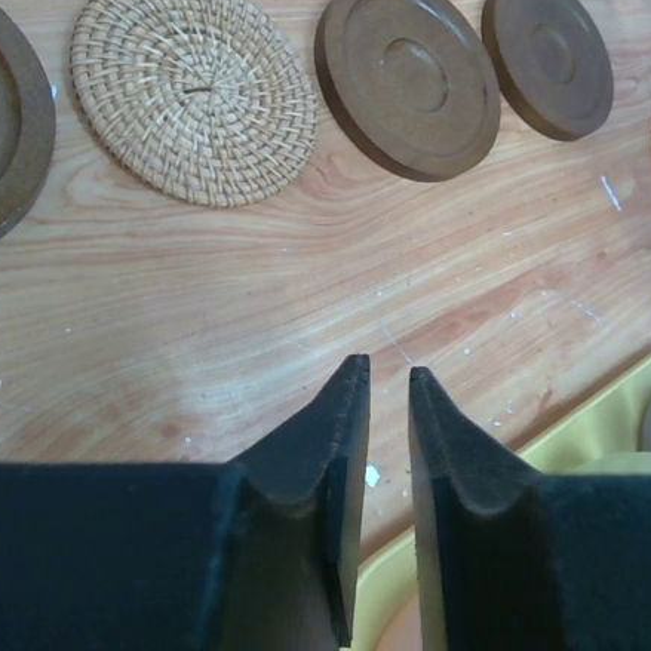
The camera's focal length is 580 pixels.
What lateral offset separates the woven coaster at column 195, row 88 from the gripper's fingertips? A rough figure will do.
Probably 3 inches to the left.
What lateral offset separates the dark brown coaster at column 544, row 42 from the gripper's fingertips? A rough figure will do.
Probably 4 inches to the right.
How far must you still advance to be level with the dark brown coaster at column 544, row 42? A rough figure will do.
11 inches from the fingertips.
